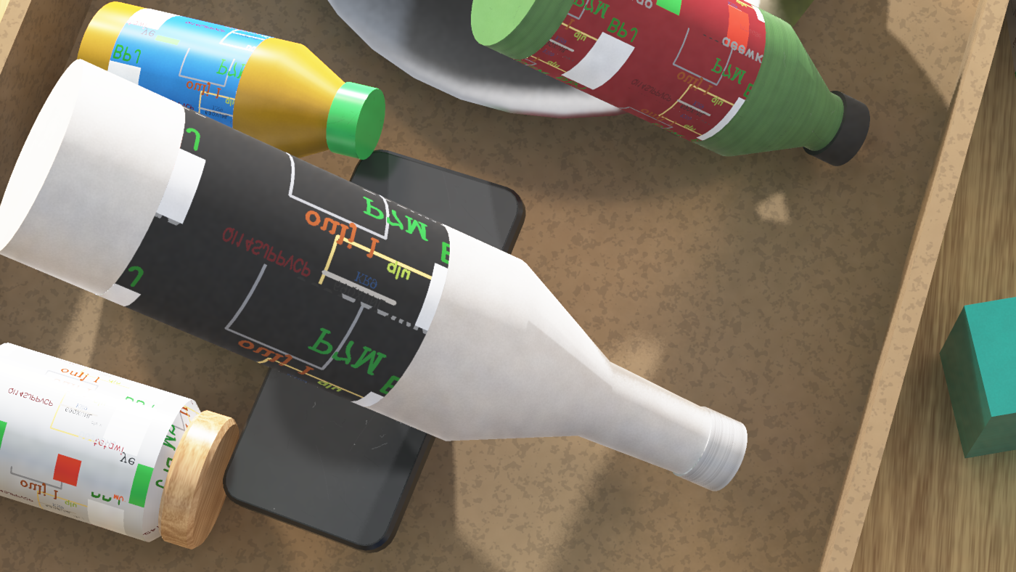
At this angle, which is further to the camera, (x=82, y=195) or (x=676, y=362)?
(x=676, y=362)

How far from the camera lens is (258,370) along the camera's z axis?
1.034 metres

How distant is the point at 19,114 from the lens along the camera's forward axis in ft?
3.415

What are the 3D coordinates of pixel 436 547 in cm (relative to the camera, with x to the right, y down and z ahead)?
(-3.0, 10.9, 100.8)

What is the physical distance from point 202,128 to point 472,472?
224 millimetres

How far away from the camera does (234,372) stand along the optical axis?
103.4 cm

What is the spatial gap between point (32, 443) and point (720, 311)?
0.974 ft

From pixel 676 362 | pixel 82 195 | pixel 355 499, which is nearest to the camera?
pixel 82 195

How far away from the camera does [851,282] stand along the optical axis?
1.043m

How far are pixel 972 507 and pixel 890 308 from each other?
9.3 cm

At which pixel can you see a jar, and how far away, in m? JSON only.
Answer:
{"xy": [110, 449], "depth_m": 0.962}

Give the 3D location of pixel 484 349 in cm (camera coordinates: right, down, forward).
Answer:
(-0.9, 2.4, 89.2)

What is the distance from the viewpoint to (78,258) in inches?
33.50

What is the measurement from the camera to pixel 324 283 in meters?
0.869

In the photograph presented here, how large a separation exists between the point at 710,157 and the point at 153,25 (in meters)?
0.250

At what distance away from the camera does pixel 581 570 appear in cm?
100.4

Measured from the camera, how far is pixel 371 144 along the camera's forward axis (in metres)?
1.000

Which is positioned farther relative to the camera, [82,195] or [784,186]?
[784,186]
